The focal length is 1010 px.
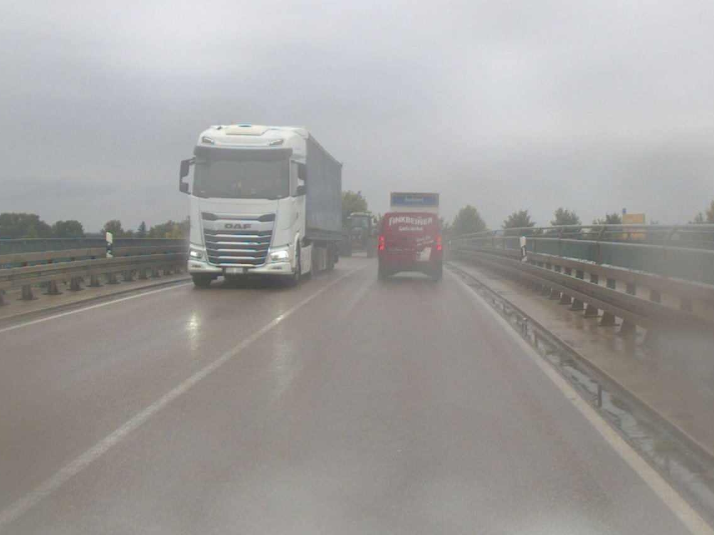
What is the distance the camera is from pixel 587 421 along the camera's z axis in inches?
303

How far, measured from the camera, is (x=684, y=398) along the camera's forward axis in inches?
322

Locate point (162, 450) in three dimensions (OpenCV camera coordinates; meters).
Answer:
(-1.25, 1.13, 6.77)

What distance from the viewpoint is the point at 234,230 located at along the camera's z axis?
24.8m

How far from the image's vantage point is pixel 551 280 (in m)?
18.7

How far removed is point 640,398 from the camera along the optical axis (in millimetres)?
8350

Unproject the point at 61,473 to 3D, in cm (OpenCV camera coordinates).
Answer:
(-173, 115, 623)

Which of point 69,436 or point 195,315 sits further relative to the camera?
point 195,315

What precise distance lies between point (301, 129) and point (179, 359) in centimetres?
1609

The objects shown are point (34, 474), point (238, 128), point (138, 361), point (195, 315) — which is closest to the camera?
point (34, 474)

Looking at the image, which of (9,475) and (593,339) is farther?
(593,339)

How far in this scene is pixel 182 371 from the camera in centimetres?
1031

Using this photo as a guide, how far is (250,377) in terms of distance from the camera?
9984mm

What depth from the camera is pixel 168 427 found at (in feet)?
24.9

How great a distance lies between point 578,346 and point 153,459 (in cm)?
636

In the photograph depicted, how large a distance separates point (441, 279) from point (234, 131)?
687cm

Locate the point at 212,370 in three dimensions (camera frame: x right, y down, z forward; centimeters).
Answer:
(-144, 98, 1042)

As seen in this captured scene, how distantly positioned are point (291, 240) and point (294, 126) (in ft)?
13.9

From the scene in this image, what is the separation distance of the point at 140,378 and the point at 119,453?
319cm

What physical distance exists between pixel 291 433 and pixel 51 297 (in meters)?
13.2

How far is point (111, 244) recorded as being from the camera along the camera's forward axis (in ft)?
77.5

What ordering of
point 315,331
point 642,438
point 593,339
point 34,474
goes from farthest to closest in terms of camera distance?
point 315,331 > point 593,339 > point 642,438 > point 34,474

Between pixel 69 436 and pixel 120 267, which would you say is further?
pixel 120 267
